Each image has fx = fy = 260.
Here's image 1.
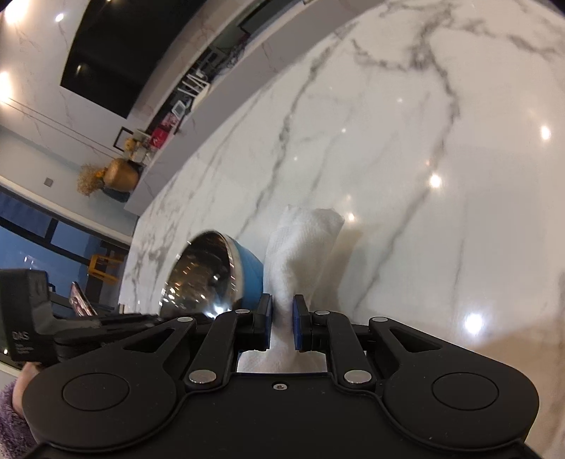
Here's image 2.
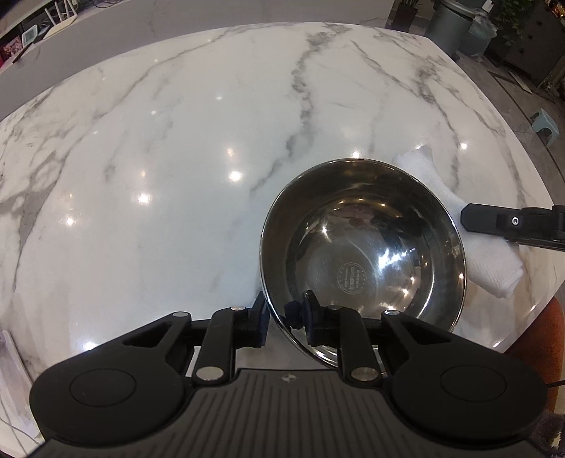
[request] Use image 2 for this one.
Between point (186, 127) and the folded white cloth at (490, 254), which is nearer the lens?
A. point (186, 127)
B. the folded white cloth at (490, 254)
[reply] B.
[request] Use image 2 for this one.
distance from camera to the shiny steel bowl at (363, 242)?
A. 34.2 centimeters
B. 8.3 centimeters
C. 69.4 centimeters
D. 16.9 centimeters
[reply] D.
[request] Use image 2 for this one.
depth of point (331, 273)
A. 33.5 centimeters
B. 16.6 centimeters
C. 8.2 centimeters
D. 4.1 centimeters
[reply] B.
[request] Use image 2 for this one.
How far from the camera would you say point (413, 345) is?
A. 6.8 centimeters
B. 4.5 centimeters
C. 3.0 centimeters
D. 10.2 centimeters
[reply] A.
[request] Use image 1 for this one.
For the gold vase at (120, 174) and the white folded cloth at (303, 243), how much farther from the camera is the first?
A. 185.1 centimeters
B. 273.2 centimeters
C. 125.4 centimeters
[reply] A.
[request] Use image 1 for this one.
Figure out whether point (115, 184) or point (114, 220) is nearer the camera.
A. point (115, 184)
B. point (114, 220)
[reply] A.
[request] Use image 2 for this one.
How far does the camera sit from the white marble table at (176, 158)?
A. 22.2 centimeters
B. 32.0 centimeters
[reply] A.
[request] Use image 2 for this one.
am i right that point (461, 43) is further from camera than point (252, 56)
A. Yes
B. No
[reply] A.
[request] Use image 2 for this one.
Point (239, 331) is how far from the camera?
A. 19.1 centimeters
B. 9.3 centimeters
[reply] B.
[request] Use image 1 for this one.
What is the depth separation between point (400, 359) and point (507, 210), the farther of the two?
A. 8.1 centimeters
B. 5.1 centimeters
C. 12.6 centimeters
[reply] B.
